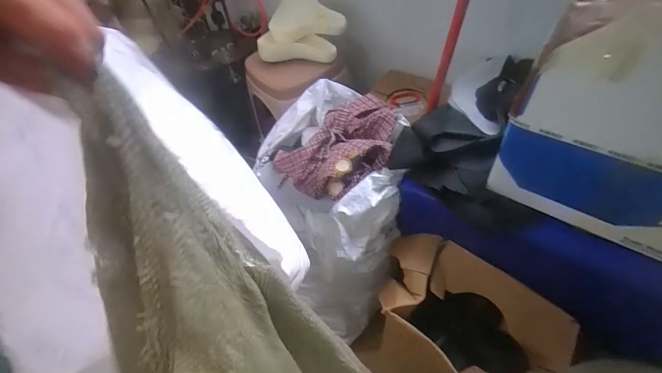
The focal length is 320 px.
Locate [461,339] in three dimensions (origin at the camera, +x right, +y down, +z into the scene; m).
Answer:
(0.263, 0.309, 0.649)

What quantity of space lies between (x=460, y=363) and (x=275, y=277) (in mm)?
536

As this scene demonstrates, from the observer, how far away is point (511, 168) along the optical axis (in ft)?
1.76

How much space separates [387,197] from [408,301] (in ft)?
0.68

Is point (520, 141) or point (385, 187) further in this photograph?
point (385, 187)

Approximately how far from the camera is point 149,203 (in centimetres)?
20.8

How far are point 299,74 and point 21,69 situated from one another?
891 mm

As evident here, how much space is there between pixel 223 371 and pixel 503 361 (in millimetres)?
571

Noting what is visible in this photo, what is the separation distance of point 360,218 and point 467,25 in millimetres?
531

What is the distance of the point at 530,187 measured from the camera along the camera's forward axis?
535mm

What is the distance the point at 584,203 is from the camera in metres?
0.50

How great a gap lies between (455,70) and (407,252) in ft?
1.75

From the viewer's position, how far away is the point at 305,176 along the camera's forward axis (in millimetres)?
729

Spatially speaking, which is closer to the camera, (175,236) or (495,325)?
(175,236)

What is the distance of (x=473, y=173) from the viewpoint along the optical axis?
59.2cm

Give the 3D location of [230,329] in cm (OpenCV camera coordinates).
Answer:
(-7.6, 10.8, 24.4)

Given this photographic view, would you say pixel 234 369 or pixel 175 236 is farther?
pixel 234 369

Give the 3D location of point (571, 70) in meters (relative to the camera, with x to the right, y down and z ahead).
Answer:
(0.289, -0.139, 0.386)

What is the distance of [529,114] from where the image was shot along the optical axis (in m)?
0.45

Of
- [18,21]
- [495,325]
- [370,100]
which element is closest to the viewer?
[18,21]

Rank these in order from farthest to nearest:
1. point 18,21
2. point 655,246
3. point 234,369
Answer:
point 655,246
point 234,369
point 18,21

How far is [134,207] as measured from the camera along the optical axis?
20.3cm

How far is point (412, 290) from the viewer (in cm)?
65.6
